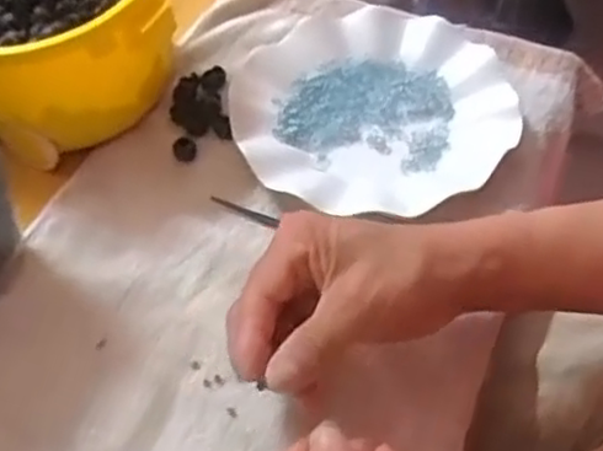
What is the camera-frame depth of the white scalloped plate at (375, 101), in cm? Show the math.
Edge pixels: (228, 116), (522, 118)
Physical span parallel to the image plane ≈ 20.2 cm
Apparent span = √((522 - 228)² + (118 - 116)²) = 294 px
Focal length ≈ 810 px
Depth = focal length × physical span / apparent span = 810 × 20.2 / 294 = 55.7 cm
